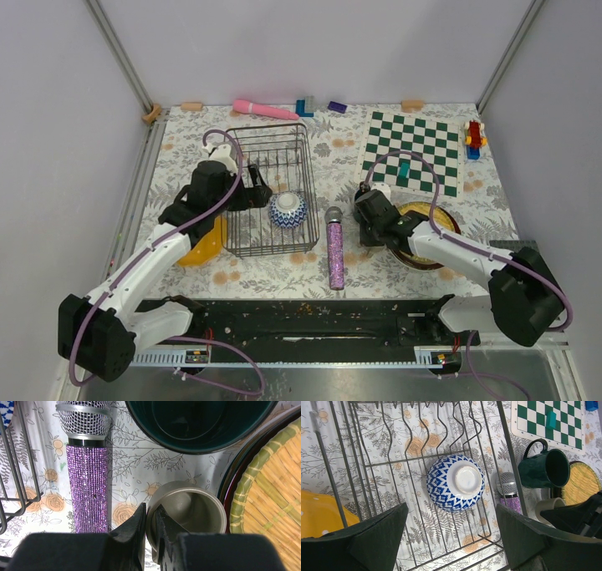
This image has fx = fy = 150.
Input: Okay, the point at 63,510 versus the microphone near 86,489: which one's closer to the camera?
Output: The microphone near 86,489
Input: Okay, the point at 225,500 versus the mug near 199,418: which one's closer to the camera?
Output: The point at 225,500
Input: Okay, the small cup near 193,502 versus the point at 194,453: which one's closer to the camera?
Output: The point at 194,453
Input: Okay, the point at 269,512 versus the point at 249,436: which one's closer to the camera?
Output: The point at 269,512
Input: From where this photo was taken, how far away is the point at 72,474?
Output: ~0.156 m
Input: What is the Euclidean distance between the mug near 199,418 and the microphone near 86,489?
Output: ~0.139 m
Input: What's the distance to the point at 143,503 from the camera position?
Output: ~0.142 m
